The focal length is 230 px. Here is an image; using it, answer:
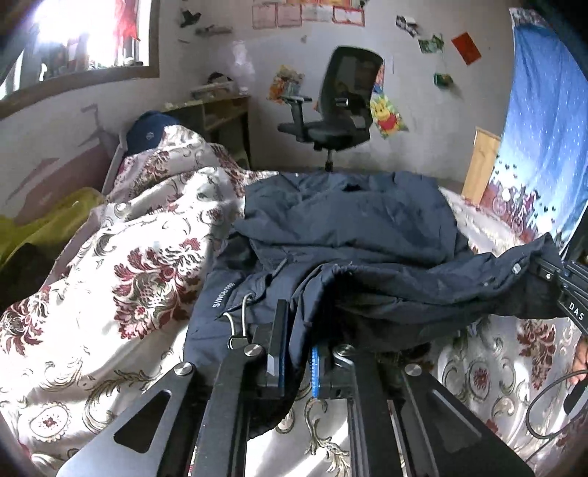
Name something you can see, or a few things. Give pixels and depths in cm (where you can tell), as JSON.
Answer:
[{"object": "floral bed cover", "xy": [147, 264], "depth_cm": 28.6}, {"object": "dark navy padded jacket", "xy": [349, 220], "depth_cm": 35.8}, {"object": "bunched floral quilt", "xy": [165, 206]}, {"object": "black office chair", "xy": [342, 110], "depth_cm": 99.7}, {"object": "wooden desk", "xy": [221, 110], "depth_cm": 105.6}, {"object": "blue patterned curtain", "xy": [544, 147]}]

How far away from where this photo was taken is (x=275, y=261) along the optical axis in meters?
0.332

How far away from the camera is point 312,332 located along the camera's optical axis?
9.2cm

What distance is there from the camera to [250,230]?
0.386 metres

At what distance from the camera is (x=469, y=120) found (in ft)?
5.003

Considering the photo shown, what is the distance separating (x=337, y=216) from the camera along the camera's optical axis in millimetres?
367

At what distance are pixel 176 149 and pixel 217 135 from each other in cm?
145.2

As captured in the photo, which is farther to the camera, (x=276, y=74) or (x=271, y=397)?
(x=276, y=74)

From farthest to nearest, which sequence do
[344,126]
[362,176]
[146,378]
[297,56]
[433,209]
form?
[297,56] > [344,126] > [362,176] > [433,209] > [146,378]

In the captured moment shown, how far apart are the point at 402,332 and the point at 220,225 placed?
14.05 inches

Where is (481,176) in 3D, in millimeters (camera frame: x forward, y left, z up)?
(1076, -1260, 477)

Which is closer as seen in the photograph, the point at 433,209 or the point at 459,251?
the point at 459,251

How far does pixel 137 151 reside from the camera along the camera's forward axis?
0.671 metres

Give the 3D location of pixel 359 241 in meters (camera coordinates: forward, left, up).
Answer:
(0.337, -0.098, 0.009)

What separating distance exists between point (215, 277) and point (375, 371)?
26.9 centimetres

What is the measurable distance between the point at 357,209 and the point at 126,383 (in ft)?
1.462

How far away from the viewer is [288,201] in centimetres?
43.6

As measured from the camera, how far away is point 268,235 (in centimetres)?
37.1
